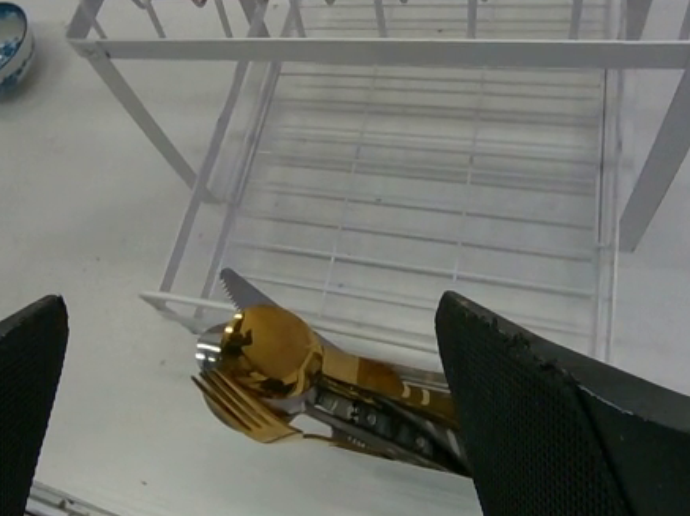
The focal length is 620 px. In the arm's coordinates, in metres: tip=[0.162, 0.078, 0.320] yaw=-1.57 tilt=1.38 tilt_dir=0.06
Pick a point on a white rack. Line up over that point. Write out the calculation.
White rack: pixel (414, 147)
Spot straight below the gripper: (378, 427)
Error right in the picture ≈ 0.034 m
Error up in the picture ≈ 0.238 m
Picture right, in the arm's axes = (cos(yaw), sin(yaw)) = (cos(-1.57), sin(-1.57)) = (0.001, -1.000)
Picture up, in the arm's axes = (-sin(yaw), cos(yaw)) = (1.000, 0.001)
Move = error right × picture right + error up × picture up = 0.034 × (0.001, -1.000) + 0.238 × (1.000, 0.001) = (0.238, -0.034) m
New position = tip + move = (0.162, 0.078) + (0.238, -0.034) = (0.400, 0.044) m
Distance to move = √(0.238² + (-0.034)²) = 0.240 m
Lined up before moving (within 0.02 m)? 0.240 ≥ 0.02, so no
